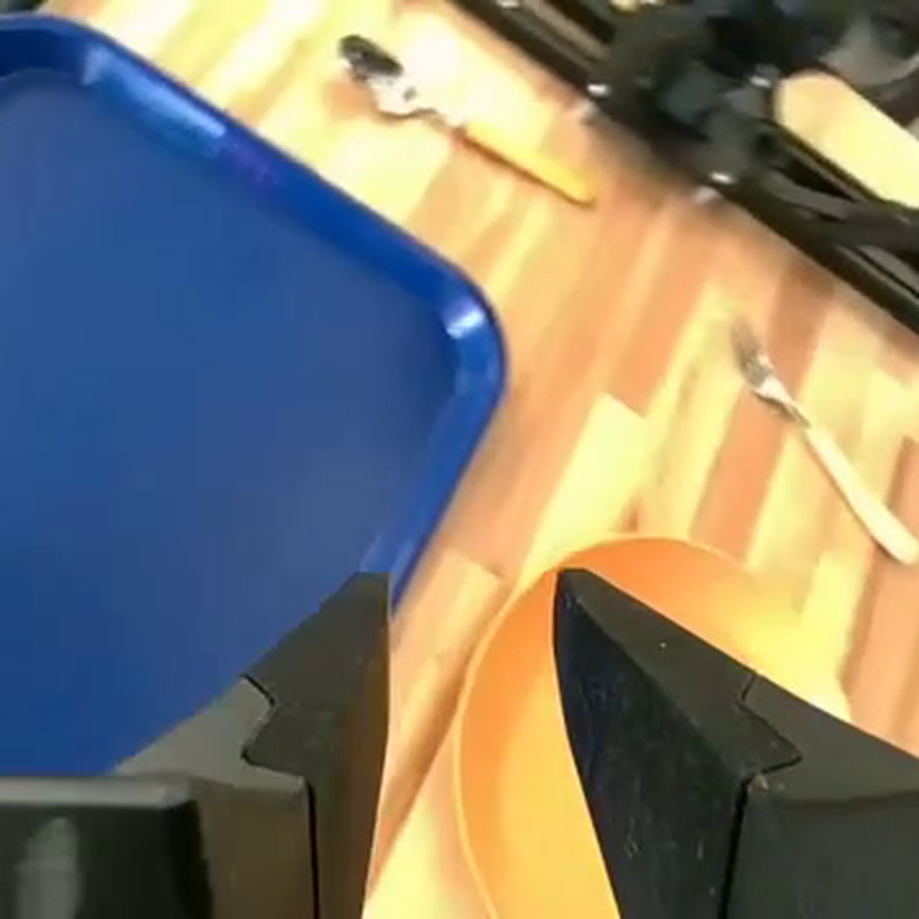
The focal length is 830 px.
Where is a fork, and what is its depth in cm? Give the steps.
Location: (879, 522)
Opposite edges: (730, 334), (912, 562)
Apparent size = sqrt((912 - 730)^2 + (562 - 334)^2) = 292 px
Real size ≈ 20.0 cm
Distance from the camera = focal length * real size / apparent size = 830 * 20.0 / 292 = 56.8 cm
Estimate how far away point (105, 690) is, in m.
0.39
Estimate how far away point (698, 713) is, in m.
0.07
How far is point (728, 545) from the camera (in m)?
0.53
